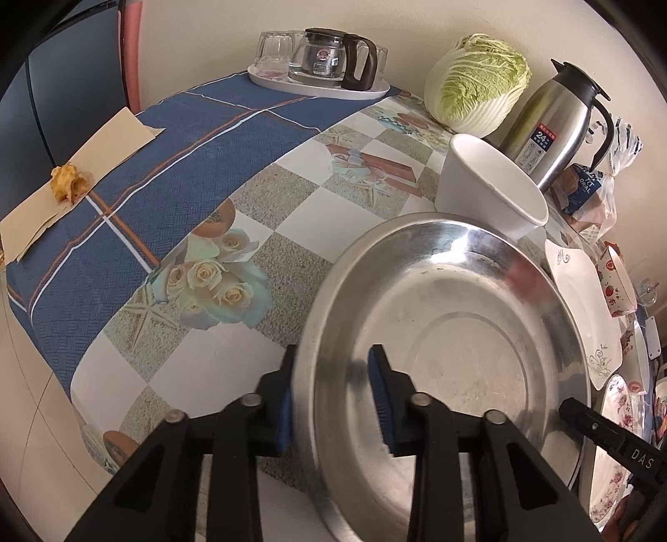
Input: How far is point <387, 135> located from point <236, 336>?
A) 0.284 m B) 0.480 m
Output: A
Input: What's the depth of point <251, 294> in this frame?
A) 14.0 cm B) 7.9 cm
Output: A
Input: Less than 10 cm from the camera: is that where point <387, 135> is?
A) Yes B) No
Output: B
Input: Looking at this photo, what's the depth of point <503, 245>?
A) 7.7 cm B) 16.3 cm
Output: B
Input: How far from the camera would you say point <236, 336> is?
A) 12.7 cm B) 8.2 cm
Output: A
